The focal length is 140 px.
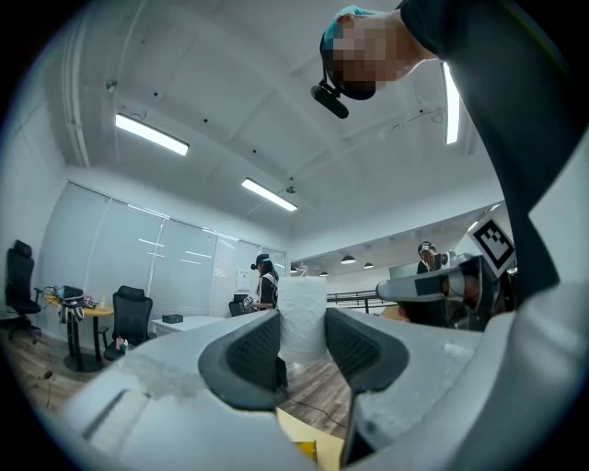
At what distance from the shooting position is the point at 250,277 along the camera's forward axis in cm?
282.6

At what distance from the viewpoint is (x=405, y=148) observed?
2109mm

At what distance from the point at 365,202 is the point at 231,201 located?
303.6 centimetres

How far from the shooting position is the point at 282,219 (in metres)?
4.087

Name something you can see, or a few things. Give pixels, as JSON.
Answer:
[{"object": "white cylinder", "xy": [301, 316]}]

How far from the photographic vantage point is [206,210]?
2429mm

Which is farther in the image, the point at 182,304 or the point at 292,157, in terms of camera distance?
the point at 292,157

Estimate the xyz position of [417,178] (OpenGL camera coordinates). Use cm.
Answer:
(247.1, 129.5, -223.1)

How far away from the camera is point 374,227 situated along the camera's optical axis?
8.675 feet

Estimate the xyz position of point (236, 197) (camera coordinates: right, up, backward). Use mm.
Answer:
(-1465, 1001, -3016)

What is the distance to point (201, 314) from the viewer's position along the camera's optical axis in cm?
187.2

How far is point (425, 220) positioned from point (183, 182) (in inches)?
182.16

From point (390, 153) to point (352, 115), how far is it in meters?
1.190

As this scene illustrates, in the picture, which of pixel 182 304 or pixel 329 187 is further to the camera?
pixel 329 187

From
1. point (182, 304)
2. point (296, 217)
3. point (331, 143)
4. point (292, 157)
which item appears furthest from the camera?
point (296, 217)

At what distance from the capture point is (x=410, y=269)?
4623 millimetres

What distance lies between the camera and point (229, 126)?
1.768 metres

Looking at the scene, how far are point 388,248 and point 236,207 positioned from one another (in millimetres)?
5574
